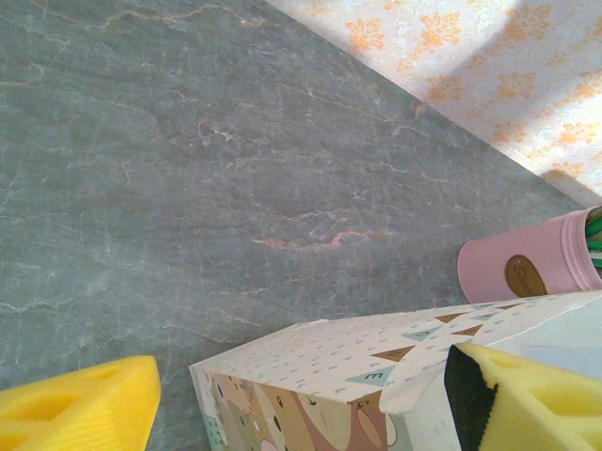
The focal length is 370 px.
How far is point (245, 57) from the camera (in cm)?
43.5
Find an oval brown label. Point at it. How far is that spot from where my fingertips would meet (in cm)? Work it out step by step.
Where the fingertips would meet: pixel (301, 363), depth: about 9.4 cm
Oval brown label: pixel (523, 279), depth: about 41.5 cm
Ahead = object depth - fingertip depth = 41.5 - 9.4 = 32.1 cm
Right of the fingertips: about 25.5 cm
Down from the fingertips: about 2.5 cm
Total distance = sqrt(ahead^2 + right^2 + down^2) = sqrt(32.1^2 + 25.5^2 + 2.5^2) = 41.1 cm
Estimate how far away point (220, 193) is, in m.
0.371
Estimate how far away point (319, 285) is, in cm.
39.1
